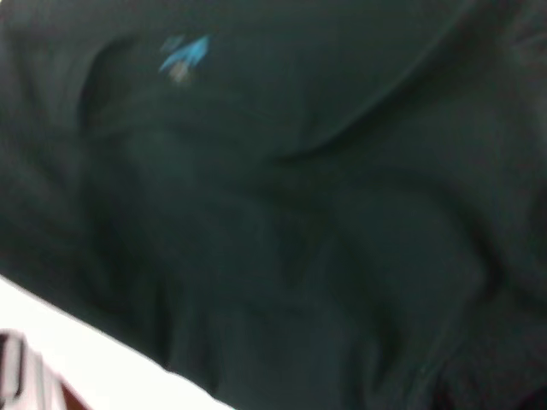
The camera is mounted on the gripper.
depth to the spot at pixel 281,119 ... 29.3 cm
